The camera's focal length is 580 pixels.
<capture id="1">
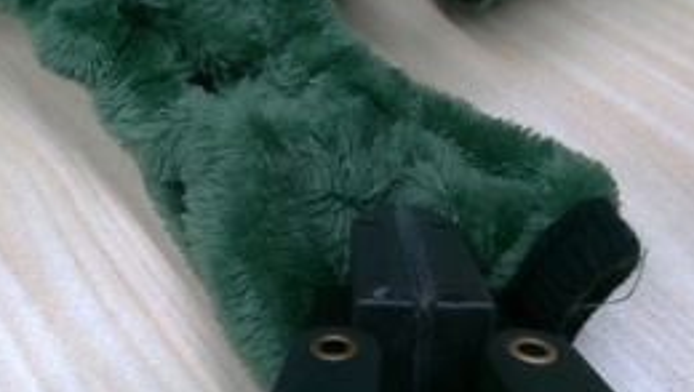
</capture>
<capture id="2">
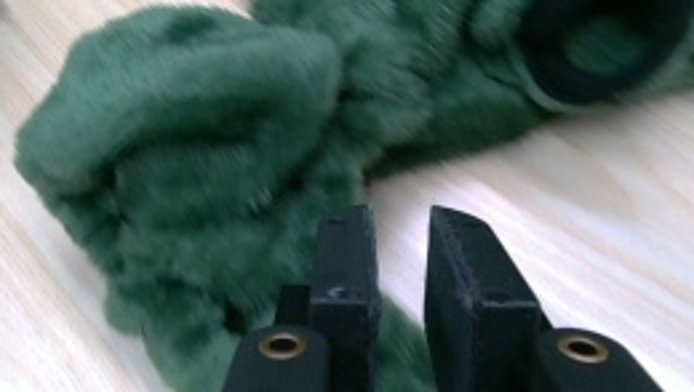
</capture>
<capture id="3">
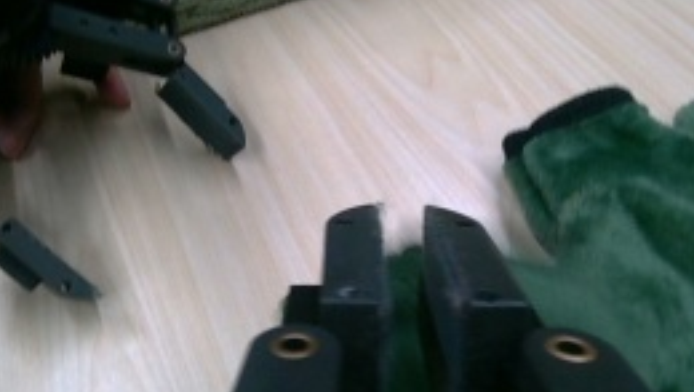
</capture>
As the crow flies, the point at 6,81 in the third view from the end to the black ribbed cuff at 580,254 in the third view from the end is 5 inches.
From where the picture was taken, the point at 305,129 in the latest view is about 10 inches away.
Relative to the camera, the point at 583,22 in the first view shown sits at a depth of 6 inches.
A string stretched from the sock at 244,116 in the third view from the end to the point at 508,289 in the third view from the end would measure 2 inches.
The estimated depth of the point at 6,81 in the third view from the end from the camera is 6 inches.
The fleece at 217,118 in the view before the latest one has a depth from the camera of 5 inches.
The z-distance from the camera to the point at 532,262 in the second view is 6 inches.
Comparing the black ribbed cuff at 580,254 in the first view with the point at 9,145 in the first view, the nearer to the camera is the black ribbed cuff at 580,254 in the first view.
